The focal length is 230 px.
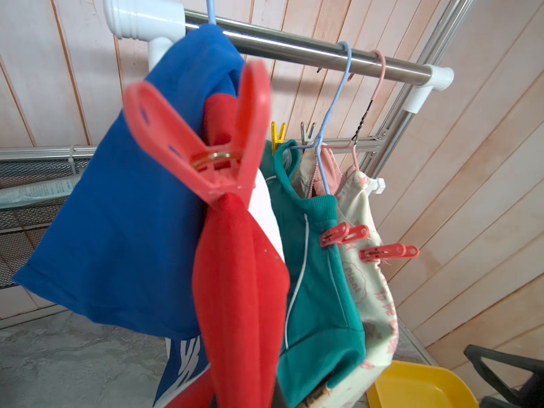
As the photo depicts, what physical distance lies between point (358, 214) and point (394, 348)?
134 mm

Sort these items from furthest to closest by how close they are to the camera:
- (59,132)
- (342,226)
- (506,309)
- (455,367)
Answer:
(455,367) > (506,309) > (59,132) > (342,226)

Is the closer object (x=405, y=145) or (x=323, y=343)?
(x=323, y=343)

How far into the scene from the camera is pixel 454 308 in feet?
2.215

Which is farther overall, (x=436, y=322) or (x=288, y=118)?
(x=436, y=322)

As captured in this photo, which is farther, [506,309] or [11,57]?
[506,309]

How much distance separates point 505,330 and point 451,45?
0.646 meters

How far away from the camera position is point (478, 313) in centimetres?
63.6

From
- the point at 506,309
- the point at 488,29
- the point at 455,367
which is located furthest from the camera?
the point at 455,367

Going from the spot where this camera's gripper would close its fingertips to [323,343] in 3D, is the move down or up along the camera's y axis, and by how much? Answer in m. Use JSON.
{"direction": "down", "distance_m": 0.077}

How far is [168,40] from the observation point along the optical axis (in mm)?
173

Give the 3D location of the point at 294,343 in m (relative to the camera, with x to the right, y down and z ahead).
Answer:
(0.024, 0.148, 0.259)

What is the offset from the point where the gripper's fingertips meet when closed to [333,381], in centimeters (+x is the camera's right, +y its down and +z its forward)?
(7.1, 11.4, 14.0)

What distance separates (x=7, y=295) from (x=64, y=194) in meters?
0.353

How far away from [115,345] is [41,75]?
501 millimetres

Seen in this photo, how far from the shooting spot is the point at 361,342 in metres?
0.206

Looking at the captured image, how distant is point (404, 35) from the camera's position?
1.872 feet

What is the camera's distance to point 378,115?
2.288 ft

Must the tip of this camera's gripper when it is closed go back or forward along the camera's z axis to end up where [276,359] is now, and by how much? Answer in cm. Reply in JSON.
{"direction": "back", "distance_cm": 3.3}

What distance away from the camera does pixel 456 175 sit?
634 millimetres

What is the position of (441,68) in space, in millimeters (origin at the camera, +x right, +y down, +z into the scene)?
(230, -174, 347)

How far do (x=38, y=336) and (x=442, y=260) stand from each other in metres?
1.016

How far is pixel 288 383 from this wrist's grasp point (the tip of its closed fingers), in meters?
0.212

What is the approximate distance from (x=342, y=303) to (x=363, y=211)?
11.4cm

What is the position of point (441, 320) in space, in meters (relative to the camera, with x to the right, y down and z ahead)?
(0.478, 0.313, 0.704)

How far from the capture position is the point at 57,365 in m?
0.417

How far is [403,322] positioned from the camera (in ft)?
2.596
